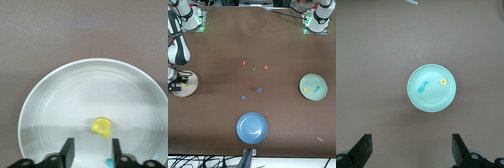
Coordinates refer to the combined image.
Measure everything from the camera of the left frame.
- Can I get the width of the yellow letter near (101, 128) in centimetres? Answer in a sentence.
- It measures about 2.8 centimeters.
